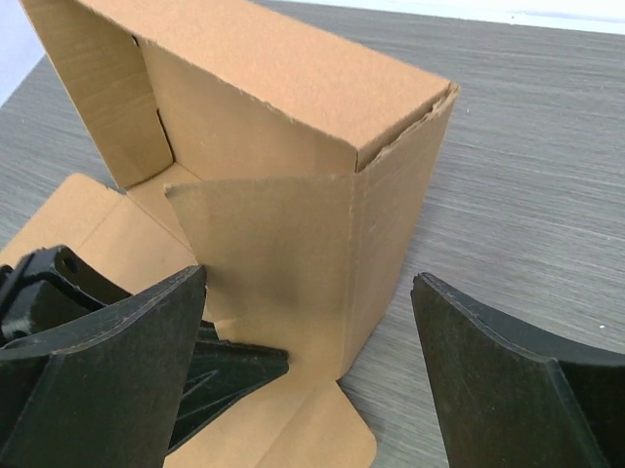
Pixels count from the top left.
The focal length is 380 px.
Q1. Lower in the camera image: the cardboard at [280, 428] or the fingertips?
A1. the cardboard at [280, 428]

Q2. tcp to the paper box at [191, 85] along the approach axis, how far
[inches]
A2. about 6.9 in

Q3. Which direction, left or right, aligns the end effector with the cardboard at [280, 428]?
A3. left

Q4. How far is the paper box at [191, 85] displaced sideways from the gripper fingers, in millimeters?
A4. 86 mm left

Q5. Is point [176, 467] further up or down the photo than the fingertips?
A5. down

